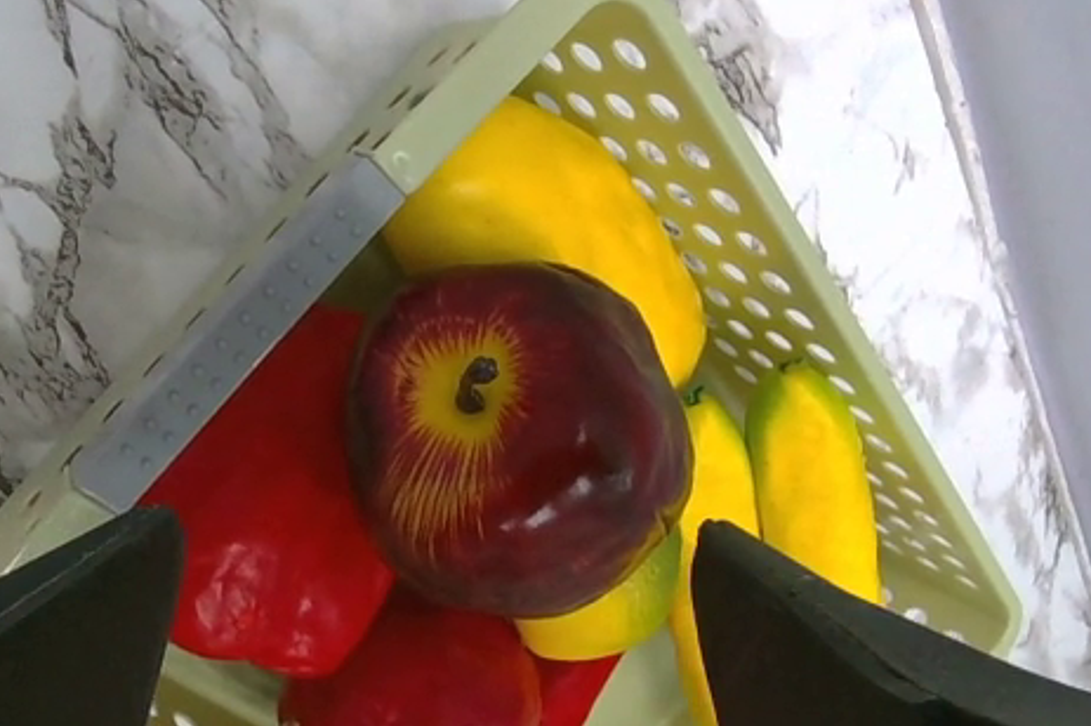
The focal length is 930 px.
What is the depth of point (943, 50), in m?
0.336
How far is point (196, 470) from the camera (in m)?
0.196
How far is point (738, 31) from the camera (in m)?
0.290
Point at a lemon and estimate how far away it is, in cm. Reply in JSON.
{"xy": [533, 203], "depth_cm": 21.3}
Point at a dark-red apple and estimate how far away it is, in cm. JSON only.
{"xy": [514, 439], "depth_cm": 16.2}
